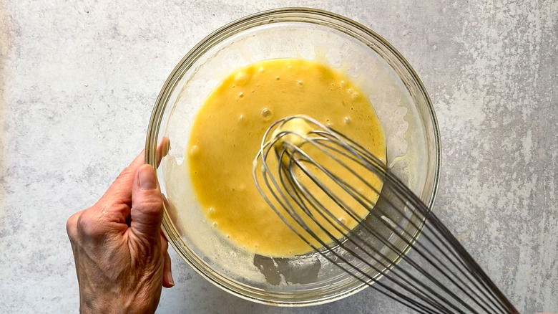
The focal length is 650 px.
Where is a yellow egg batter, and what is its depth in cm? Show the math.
Location: (245, 132)
Opposite edges: (209, 221), (325, 67)
Apparent size = √((325 - 209)² + (221 - 67)²) = 193 px
Physical size ≈ 14.9 cm
Depth = focal length × physical size / apparent size = 650 × 14.9 / 193 = 50.2 cm
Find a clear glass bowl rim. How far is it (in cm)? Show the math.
Location: (243, 26)
Opposite edges: (187, 261), (335, 13)
Apparent size = √((335 - 187)² + (261 - 13)²) = 289 px
Physical size ≈ 21.8 cm
Depth = focal length × physical size / apparent size = 650 × 21.8 / 289 = 49.0 cm
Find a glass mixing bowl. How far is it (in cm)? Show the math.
Location: (267, 44)
Opposite edges: (197, 270), (366, 29)
Apparent size = √((366 - 197)² + (270 - 29)²) = 294 px
Physical size ≈ 23.1 cm
Depth = focal length × physical size / apparent size = 650 × 23.1 / 294 = 51.1 cm
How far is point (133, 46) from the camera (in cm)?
54.3
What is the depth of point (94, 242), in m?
0.478
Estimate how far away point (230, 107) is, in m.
0.506
